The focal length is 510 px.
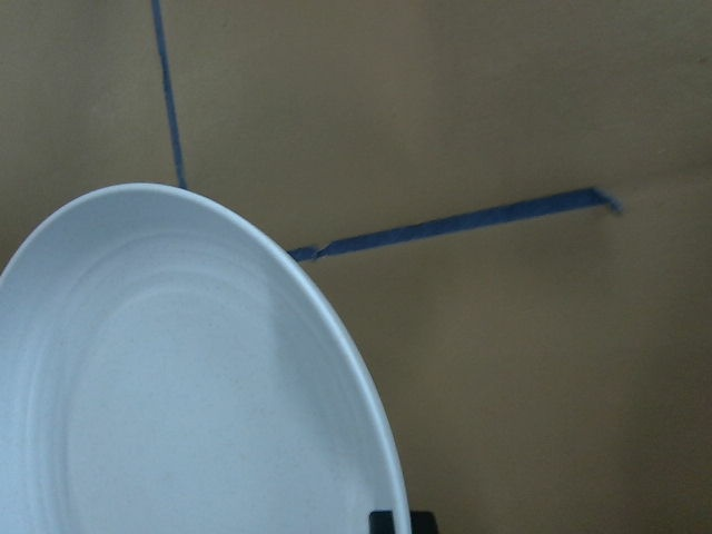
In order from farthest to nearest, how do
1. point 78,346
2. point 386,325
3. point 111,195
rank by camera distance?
1. point 386,325
2. point 78,346
3. point 111,195

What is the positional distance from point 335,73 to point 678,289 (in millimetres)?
241

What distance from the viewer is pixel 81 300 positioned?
211 millimetres

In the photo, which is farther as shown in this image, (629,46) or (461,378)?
(461,378)

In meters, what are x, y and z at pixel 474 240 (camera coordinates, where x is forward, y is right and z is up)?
(0.303, 0.070, 0.014)

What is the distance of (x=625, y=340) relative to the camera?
264 millimetres

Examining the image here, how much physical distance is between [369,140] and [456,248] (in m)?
0.091

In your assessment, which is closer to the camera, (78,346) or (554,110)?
(78,346)

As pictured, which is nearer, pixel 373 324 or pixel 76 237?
pixel 76 237

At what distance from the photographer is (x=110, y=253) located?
199mm

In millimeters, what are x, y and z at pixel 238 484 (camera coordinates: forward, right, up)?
(179, -41, -77)

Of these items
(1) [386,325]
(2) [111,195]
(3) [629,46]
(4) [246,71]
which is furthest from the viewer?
(4) [246,71]

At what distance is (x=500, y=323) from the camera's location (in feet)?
0.982

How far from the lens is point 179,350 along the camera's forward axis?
193mm

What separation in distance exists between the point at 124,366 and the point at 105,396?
0.018m

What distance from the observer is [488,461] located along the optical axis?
308 millimetres

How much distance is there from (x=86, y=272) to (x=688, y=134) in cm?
27.8

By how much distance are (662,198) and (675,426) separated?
0.373 ft

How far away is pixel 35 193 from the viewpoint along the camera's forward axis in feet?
1.805

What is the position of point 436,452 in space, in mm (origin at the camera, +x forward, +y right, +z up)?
(325, 51, -119)

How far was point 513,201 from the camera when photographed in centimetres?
29.0

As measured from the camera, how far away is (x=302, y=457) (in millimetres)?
168

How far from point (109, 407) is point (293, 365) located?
0.310 ft
